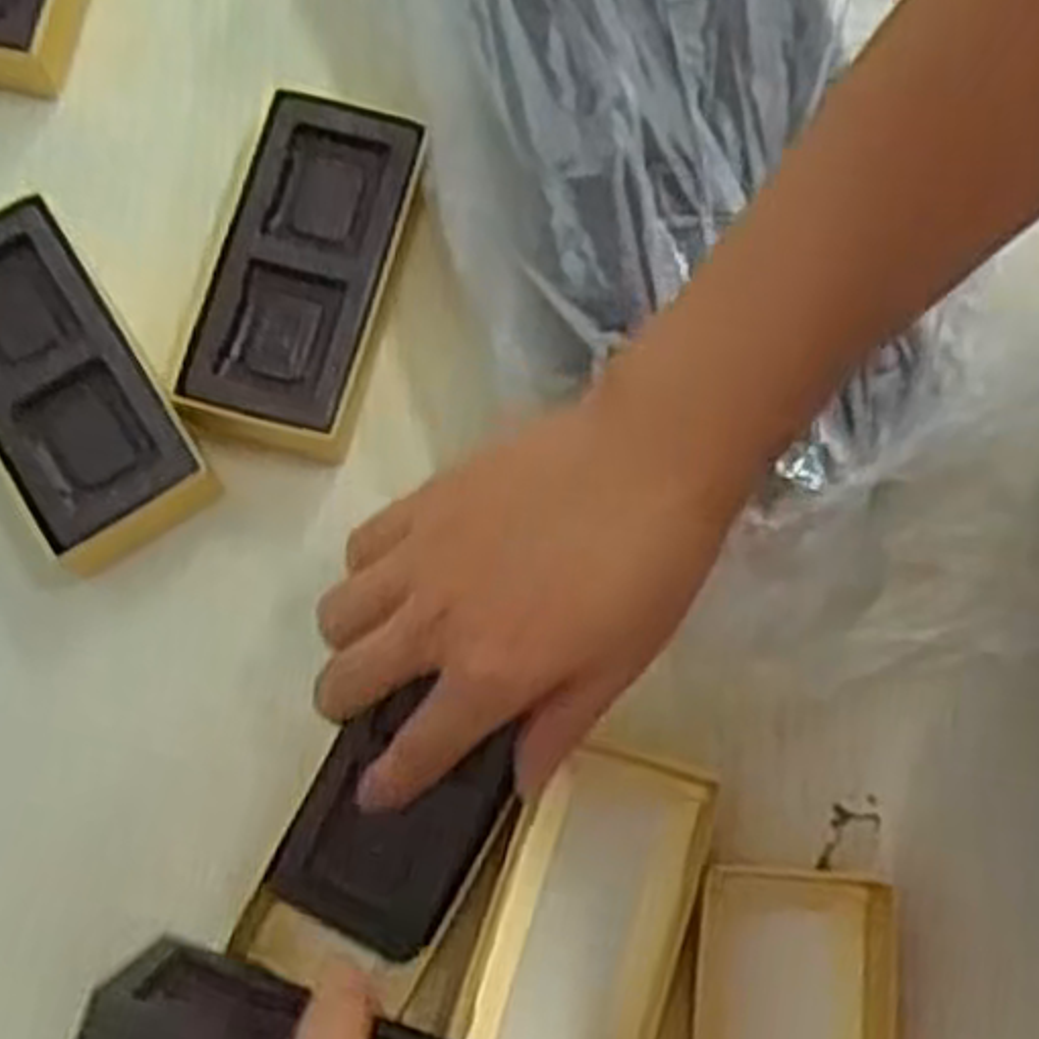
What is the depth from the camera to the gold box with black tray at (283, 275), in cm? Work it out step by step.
Edges: (343, 101), (245, 442)
Physical size across the line of sight ≈ 11.8 cm
Size in the image = √((343 - 245)² + (442 - 101)²) = 355 px
Focal length ≈ 1500 px
Distance from the camera = focal length × physical size / size in the image = 1500 × 11.8 / 355 = 49.9 cm
